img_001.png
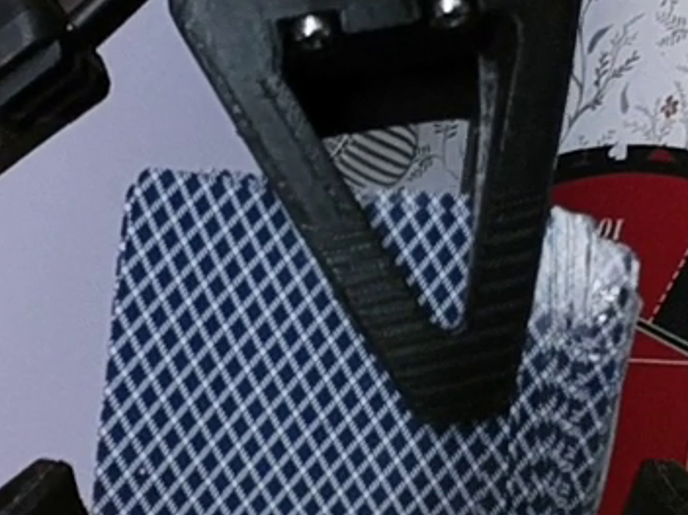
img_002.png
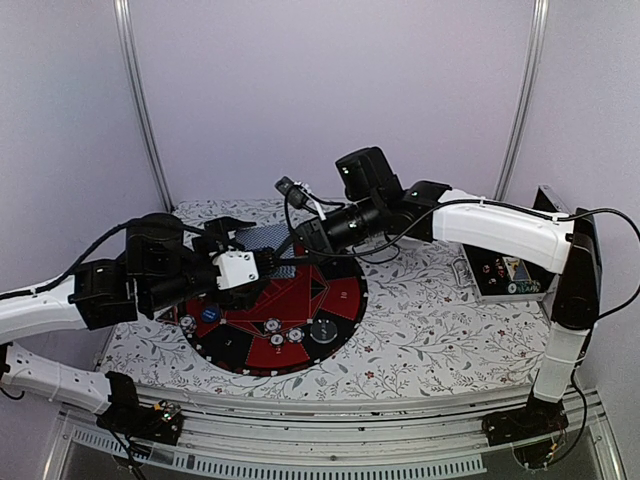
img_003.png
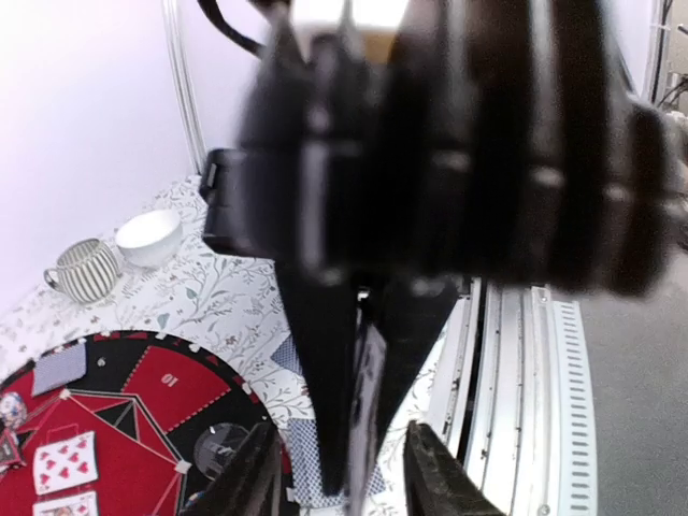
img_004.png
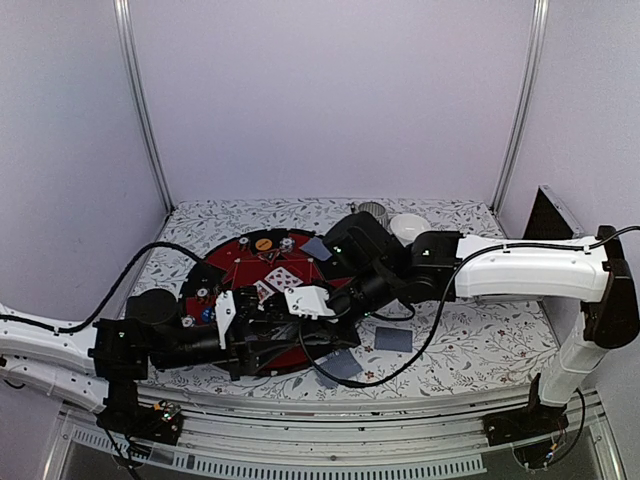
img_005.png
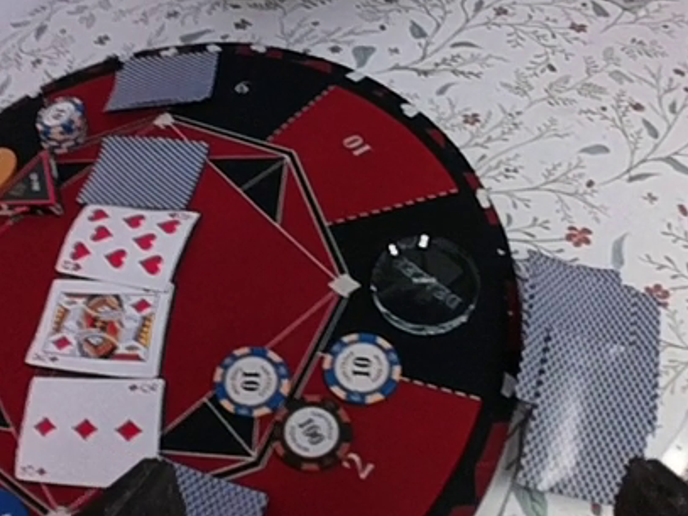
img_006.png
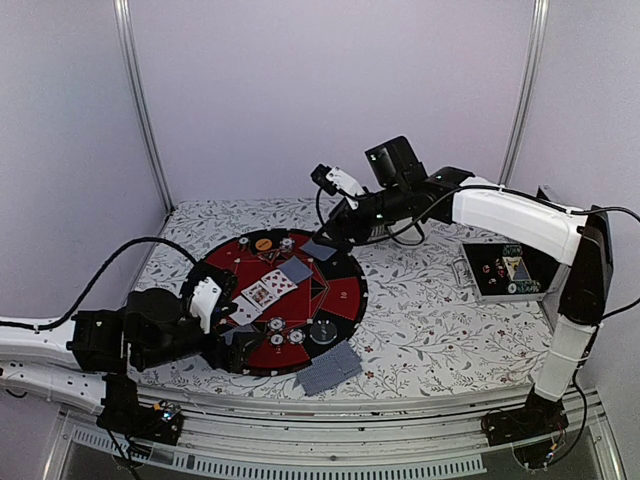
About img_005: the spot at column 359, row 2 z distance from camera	51 centimeters
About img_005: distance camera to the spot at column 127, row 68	45 centimeters
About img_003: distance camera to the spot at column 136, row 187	75 centimeters
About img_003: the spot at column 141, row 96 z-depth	71 centimeters
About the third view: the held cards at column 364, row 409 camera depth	9 centimeters
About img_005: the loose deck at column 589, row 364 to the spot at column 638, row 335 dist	4 centimeters
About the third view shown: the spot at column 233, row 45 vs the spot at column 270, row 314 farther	The spot at column 233, row 45
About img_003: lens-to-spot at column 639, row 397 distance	29 centimeters
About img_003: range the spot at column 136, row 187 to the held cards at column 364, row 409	84 centimeters
